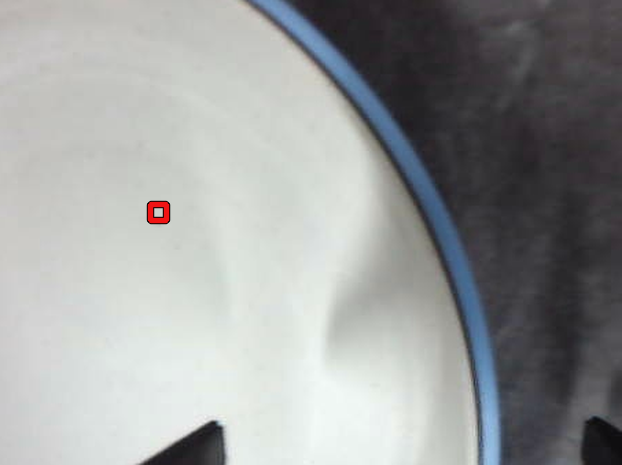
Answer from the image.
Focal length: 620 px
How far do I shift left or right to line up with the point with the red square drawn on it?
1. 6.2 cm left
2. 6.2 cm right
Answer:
1. 6.2 cm left
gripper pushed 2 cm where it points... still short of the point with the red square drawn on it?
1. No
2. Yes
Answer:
2. Yes
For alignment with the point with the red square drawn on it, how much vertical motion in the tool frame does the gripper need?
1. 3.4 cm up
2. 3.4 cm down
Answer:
1. 3.4 cm up
